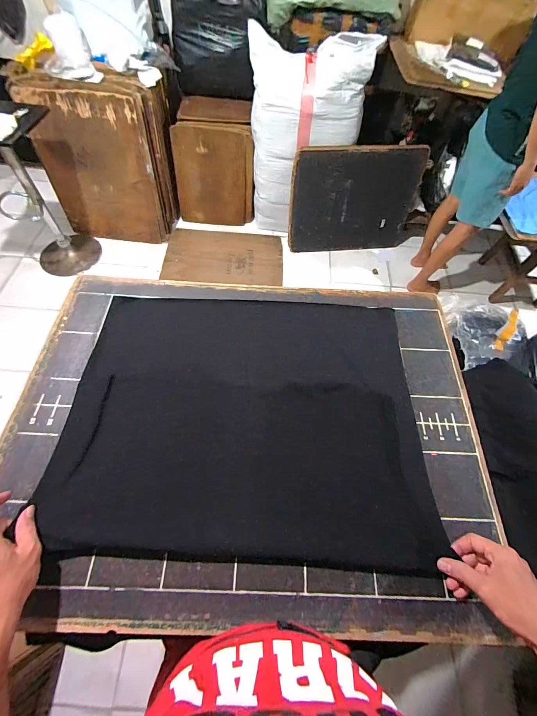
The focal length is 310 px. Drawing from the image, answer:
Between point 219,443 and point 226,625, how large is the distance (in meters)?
0.240

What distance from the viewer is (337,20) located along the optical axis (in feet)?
5.330

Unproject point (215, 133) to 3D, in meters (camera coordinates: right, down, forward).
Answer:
(-0.320, -1.361, 1.860)

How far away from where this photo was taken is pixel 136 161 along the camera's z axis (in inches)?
69.25

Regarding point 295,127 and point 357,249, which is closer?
point 295,127

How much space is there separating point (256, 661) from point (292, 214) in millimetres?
2085

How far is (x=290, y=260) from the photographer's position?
2098mm

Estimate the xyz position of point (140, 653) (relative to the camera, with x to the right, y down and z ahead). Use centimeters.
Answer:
(-47.6, 109.7, 114.1)

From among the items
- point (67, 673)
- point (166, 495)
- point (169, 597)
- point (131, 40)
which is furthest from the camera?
point (131, 40)

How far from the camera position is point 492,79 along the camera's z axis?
155.0cm

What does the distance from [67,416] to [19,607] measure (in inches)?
10.08

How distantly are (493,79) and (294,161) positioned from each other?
1.048 m

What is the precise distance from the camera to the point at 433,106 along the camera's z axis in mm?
1798

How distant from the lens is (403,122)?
7.187ft

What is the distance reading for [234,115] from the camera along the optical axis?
1867mm

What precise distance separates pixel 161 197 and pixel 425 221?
5.868 ft

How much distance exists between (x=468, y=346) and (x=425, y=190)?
125.2 centimetres

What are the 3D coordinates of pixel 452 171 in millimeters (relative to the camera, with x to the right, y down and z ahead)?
(1110, -1122, 1853)

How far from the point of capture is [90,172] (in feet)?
6.034

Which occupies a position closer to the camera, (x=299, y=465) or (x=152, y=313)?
(x=299, y=465)

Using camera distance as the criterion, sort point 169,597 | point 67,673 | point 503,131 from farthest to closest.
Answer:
point 503,131 → point 67,673 → point 169,597

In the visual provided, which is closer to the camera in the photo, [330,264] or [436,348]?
[436,348]

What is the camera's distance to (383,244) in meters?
2.171
